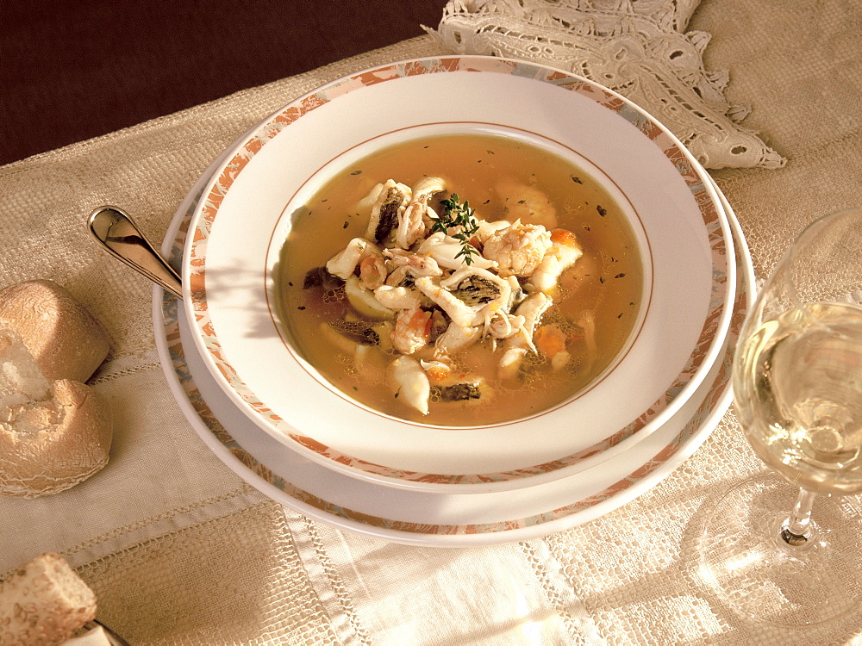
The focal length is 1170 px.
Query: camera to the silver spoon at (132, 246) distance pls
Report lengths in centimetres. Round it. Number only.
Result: 53
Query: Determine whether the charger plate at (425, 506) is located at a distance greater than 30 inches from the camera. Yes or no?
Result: No
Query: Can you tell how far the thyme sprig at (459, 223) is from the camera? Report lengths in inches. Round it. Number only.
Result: 22
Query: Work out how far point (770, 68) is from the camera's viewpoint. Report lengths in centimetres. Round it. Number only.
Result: 66
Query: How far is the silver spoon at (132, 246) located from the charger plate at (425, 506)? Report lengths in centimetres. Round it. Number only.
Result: 18
